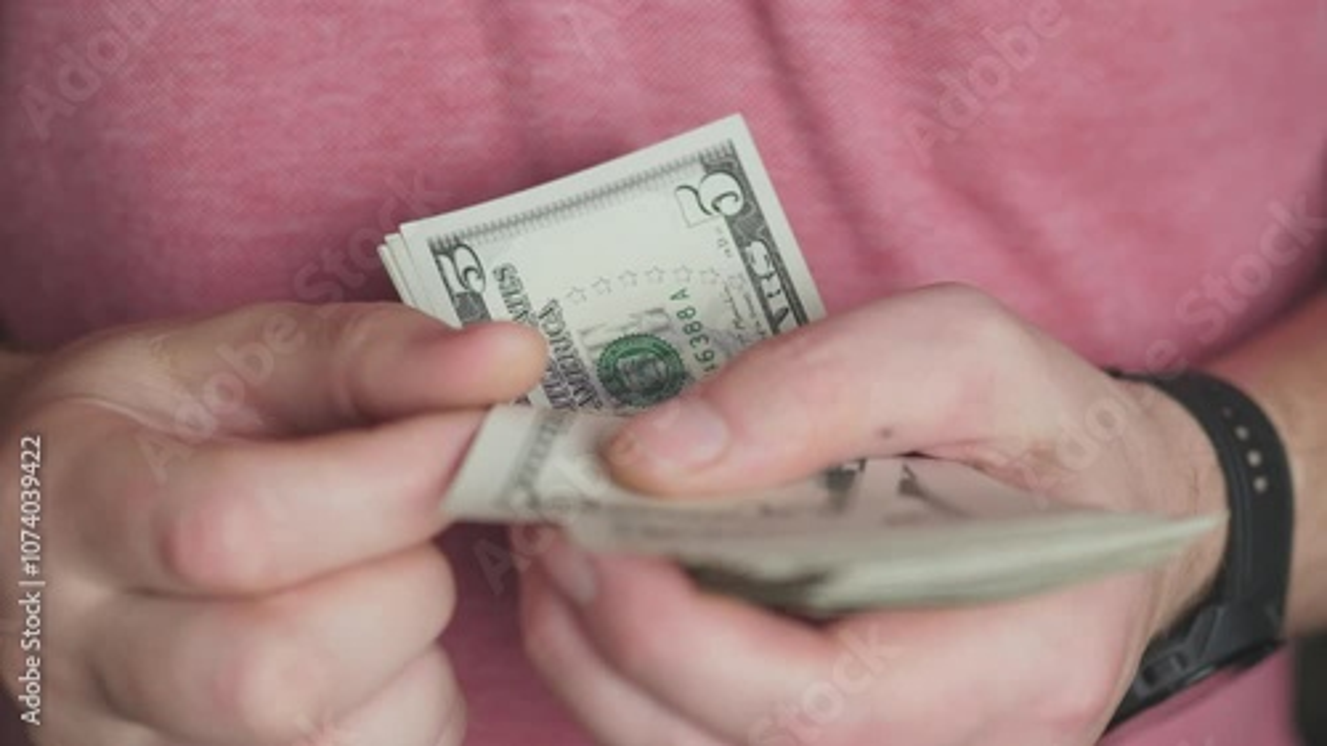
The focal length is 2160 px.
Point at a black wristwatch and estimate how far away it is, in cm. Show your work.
Pixel: (1248, 548)
Opposite edges: (1208, 675), (1246, 396)
Apparent span = sqrt((1246 - 1208)^2 + (675 - 396)^2) = 282 px
Actual span ≈ 4.9 cm
Distance = focal length * actual span / apparent span = 2160 * 4.9 / 282 = 37.5 cm
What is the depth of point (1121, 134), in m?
0.377
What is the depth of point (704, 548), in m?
0.272
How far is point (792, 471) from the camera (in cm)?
30.4
